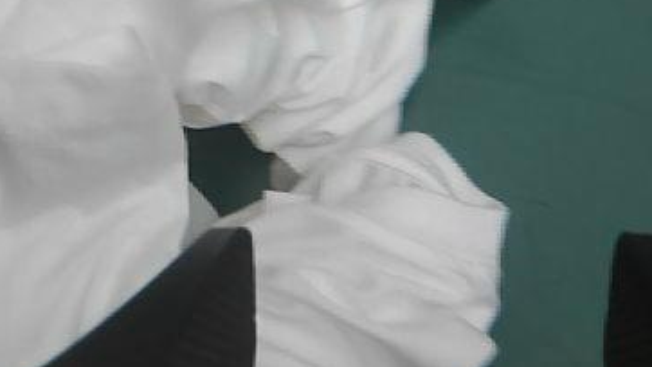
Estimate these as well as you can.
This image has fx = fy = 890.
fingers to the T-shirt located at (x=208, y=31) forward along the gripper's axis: 121 millimeters.
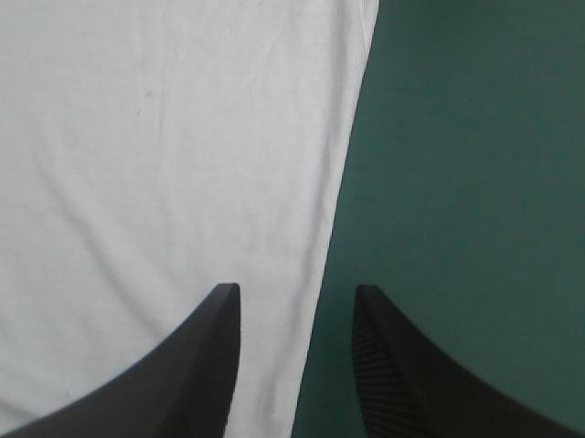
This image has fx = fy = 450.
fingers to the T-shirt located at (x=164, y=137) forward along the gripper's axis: 203 millimeters.
